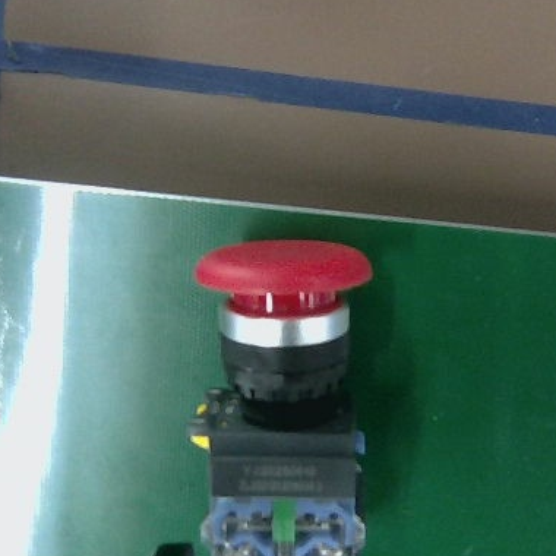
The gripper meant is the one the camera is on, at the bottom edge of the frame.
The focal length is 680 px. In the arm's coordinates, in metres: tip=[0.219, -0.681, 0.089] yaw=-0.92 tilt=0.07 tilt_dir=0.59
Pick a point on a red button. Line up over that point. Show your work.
Red button: pixel (280, 423)
Spot straight below the gripper: (391, 521)
Error right in the image ≈ -0.026 m
Error up in the image ≈ 0.031 m
Image right, in the arm's axes = (cos(yaw), sin(yaw)) = (cos(-0.92), sin(-0.92)) = (0.606, -0.796)
Image up, in the arm's axes = (-sin(yaw), cos(yaw)) = (0.796, 0.606)
Move = error right * image right + error up * image up = -0.026 * (0.606, -0.796) + 0.031 * (0.796, 0.606) = (0.009, 0.039) m
Goal = tip + move = (0.219, -0.681) + (0.009, 0.039) = (0.228, -0.642) m
Distance to move = sqrt(0.009^2 + 0.039^2) = 0.040 m
Lined up before moving (within 0.02 m)? 0.040 >= 0.02, so no
